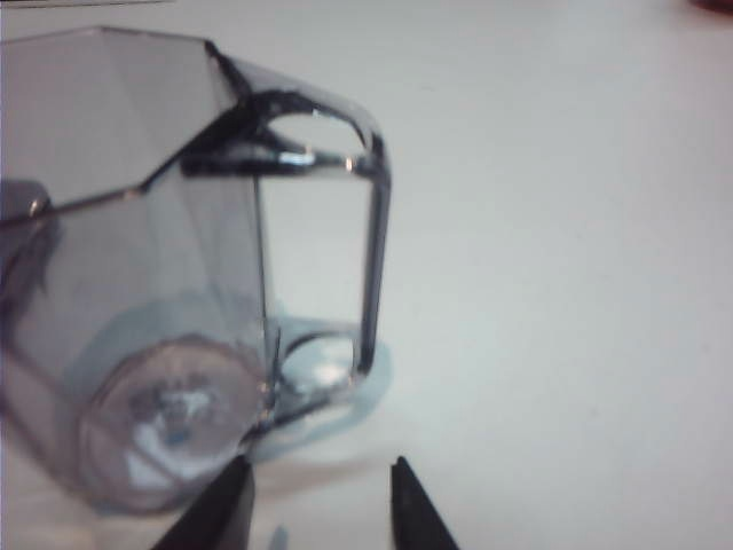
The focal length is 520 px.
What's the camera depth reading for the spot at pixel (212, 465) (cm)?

14.6 cm

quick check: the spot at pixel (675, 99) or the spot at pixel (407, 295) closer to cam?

the spot at pixel (407, 295)

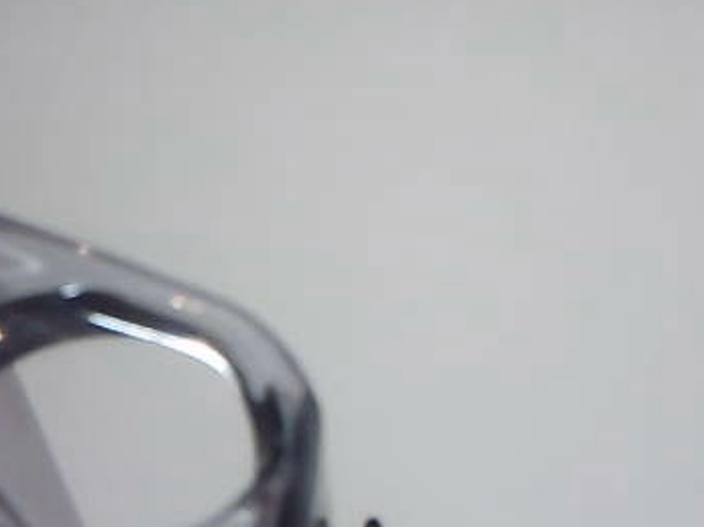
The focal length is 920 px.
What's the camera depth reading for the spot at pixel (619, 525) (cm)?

20.4 cm

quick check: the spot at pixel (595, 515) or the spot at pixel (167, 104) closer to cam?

the spot at pixel (595, 515)

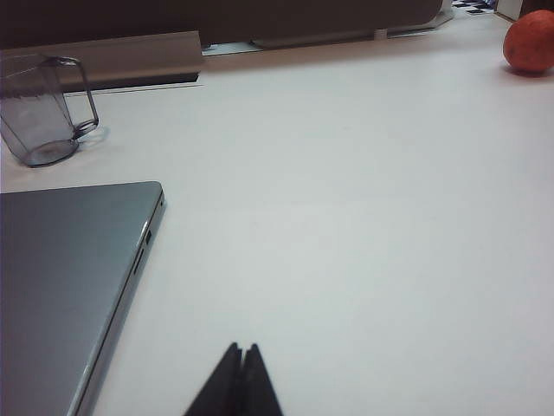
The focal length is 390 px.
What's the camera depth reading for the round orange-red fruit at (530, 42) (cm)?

49.3 cm

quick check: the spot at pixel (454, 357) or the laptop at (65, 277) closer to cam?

the spot at pixel (454, 357)

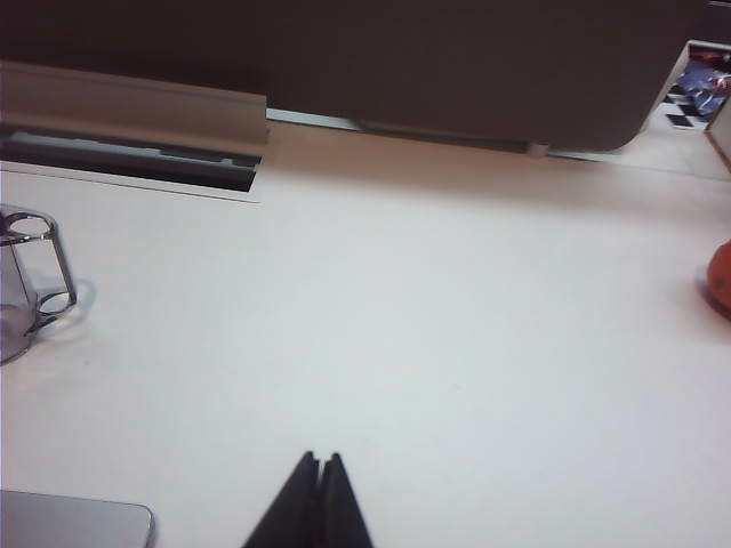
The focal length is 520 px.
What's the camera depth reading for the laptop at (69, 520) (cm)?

28.2 cm

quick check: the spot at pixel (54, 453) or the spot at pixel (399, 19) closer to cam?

the spot at pixel (54, 453)

